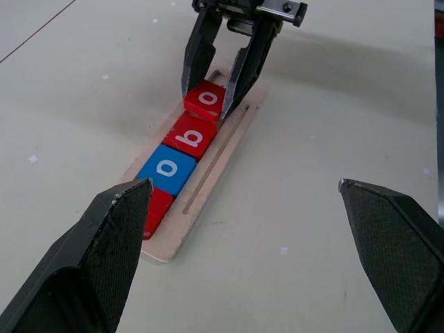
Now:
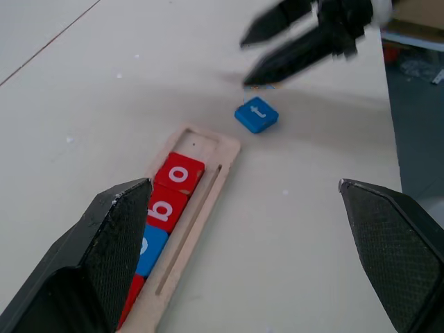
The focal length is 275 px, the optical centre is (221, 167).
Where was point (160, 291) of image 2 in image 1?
[187, 211]
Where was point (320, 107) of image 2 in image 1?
[354, 55]
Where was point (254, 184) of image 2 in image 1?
[282, 124]
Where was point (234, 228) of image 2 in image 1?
[260, 162]
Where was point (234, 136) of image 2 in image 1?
[263, 79]
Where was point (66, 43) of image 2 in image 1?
out of view
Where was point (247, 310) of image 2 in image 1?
[268, 234]
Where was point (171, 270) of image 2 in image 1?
[197, 193]
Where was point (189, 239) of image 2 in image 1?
[215, 168]
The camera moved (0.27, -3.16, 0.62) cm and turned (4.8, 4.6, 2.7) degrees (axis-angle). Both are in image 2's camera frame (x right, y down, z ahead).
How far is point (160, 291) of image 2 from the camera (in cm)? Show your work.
Same point in image 1: (187, 211)
Lens distortion: small
Without the rotation = (187, 211) rotated by (-4.8, -4.6, -2.7) degrees = (166, 238)
Parallax in y = 238 - 291 = -53 px
Pixels from centre = 238 - 167 = 71 px
Depth = (focal length * move down - pixels from centre * move ahead) / parallax = (275 * (-3.16) - 71 * 0.62) / (-53) = (-869 - 44.02) / (-53) = -913.02 / (-53) = 17.2 cm
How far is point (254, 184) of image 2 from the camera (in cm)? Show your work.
Same point in image 1: (282, 124)
Lens distortion: small
Without the rotation = (282, 124) rotated by (-4.8, -4.6, -2.7) degrees = (257, 146)
Parallax in y = 146 - 184 = -38 px
Pixels from centre = 146 - 167 = -21 px
Depth = (focal length * move down - pixels from centre * move ahead) / parallax = (275 * (-3.16) - (-21) * 0.62) / (-38) = (-869 - (-13.02)) / (-38) = -855.98 / (-38) = 22.5 cm
